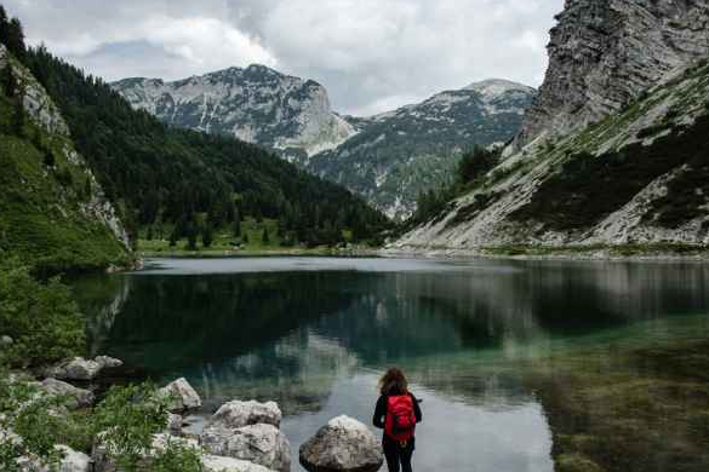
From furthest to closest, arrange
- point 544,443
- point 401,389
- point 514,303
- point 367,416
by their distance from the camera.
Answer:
point 514,303, point 367,416, point 544,443, point 401,389

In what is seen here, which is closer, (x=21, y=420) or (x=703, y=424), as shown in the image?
(x=21, y=420)

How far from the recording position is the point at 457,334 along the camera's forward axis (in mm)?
45665

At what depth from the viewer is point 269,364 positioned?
1444 inches

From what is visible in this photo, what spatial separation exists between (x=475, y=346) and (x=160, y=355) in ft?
72.6

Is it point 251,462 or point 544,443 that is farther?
point 544,443

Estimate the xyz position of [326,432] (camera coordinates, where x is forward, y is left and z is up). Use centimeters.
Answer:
(2093, 103, -722)

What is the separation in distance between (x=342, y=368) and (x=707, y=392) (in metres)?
19.2

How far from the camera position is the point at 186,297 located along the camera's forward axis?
236ft

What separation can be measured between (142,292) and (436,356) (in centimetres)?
5037

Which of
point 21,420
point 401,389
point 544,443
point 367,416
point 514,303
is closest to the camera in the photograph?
point 21,420

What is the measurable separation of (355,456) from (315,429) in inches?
171

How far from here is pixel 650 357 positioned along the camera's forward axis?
3508cm

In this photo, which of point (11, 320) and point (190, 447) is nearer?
point (190, 447)

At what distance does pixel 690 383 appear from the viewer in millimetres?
28889

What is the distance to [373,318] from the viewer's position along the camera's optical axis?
5506 centimetres

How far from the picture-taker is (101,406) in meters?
11.4

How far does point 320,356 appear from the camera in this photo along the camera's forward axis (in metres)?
39.4

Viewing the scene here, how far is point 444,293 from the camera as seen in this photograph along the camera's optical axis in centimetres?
7203

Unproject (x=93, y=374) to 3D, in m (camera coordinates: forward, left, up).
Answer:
(32.07, 14.93, -7.96)

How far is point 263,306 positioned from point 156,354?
25.4 metres

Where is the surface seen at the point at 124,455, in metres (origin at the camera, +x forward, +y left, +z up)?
(10.17, 4.17, -3.99)

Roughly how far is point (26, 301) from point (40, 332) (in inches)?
75.5
